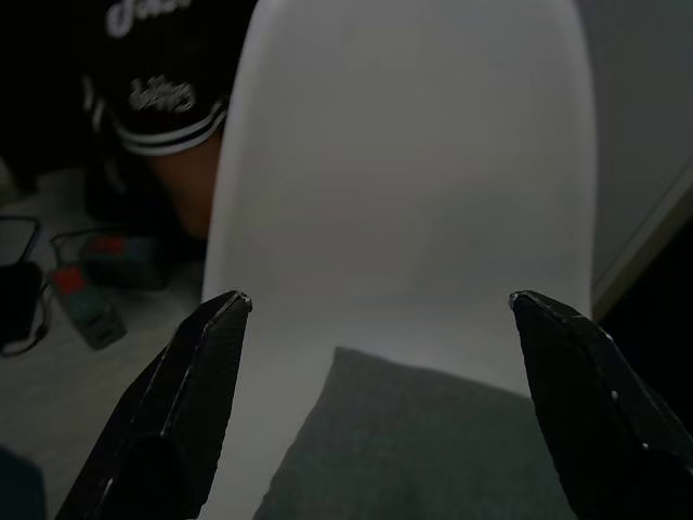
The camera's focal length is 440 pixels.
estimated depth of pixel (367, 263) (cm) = 46.3
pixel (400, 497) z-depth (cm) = 32.0
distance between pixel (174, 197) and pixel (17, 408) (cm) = 66.5
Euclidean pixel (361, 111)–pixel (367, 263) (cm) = 15.5
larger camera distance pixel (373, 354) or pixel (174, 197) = pixel (174, 197)
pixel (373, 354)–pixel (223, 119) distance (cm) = 34.4
